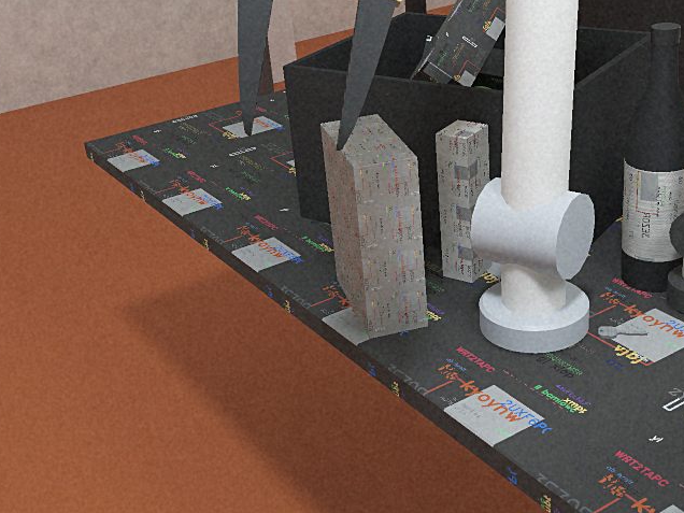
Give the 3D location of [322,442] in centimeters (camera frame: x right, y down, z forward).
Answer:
(-3.8, 36.1, 198.9)

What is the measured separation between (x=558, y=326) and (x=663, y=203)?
19.2 cm

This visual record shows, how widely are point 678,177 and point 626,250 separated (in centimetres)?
11.1

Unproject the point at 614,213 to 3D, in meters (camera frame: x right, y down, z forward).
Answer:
(0.360, -0.057, 1.337)

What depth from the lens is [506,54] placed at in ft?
3.282

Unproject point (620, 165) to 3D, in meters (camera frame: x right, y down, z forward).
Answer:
(0.362, -0.119, 1.318)

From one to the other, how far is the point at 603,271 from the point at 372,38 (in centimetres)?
59.9

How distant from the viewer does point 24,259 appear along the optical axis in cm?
286.6

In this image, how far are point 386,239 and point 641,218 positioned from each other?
0.294 metres

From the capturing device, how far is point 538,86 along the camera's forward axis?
98.1 cm

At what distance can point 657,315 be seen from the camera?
1123 millimetres

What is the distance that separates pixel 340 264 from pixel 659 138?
0.395 metres

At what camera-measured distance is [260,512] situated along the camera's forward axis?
5.985 feet

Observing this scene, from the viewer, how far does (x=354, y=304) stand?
1.188m

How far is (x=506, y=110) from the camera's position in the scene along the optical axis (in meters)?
1.017

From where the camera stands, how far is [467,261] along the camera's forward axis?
4.001ft

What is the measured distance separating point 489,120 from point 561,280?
228 millimetres

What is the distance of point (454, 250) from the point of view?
1.224 metres
